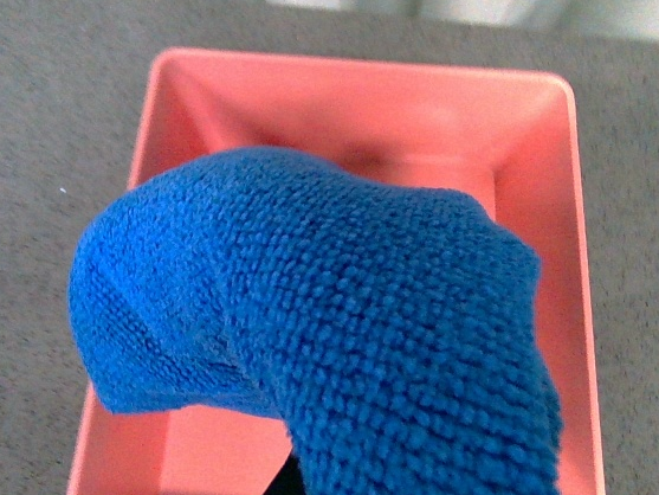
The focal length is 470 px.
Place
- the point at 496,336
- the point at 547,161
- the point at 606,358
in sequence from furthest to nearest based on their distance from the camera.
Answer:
the point at 606,358, the point at 547,161, the point at 496,336

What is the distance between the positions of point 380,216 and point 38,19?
1.486ft

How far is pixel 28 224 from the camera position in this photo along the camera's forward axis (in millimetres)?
350

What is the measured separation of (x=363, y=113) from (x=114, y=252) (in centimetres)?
23.2

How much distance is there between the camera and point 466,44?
39.7cm

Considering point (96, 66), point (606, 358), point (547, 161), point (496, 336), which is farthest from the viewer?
point (96, 66)

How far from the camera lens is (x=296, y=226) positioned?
85 mm

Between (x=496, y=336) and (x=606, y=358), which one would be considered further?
(x=606, y=358)

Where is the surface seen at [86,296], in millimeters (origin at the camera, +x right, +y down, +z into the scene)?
(-63, 13, 122)

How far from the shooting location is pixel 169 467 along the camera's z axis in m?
0.308

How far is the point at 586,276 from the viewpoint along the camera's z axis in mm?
234

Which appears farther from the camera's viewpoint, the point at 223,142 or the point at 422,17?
the point at 422,17

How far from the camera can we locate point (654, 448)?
315 mm

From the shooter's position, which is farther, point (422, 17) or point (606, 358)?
point (422, 17)

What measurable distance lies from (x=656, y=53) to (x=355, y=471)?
1.542 ft

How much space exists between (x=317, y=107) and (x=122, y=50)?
19.9cm

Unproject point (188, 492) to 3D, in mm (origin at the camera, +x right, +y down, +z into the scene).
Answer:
(-92, 160, 304)

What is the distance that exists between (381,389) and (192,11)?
16.80 inches

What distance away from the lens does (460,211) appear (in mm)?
90

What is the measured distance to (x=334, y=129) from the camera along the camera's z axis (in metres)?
0.337

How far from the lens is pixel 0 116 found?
0.375 m

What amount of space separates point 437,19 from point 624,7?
0.144 m

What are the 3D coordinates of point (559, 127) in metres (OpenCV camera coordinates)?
(0.134, -0.070, 0.276)
